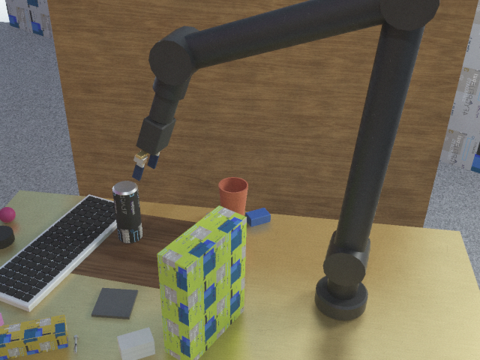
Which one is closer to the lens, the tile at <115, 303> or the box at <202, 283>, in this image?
the box
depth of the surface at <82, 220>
approx. 48.8 in
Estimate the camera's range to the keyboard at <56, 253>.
approx. 44.9 in
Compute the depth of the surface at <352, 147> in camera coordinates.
approx. 61.2 in
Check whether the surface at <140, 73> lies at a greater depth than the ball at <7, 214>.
yes
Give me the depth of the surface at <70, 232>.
approx. 47.2 in
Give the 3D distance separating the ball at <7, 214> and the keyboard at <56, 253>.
approx. 7.3 in
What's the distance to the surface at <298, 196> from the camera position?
approx. 65.6 in
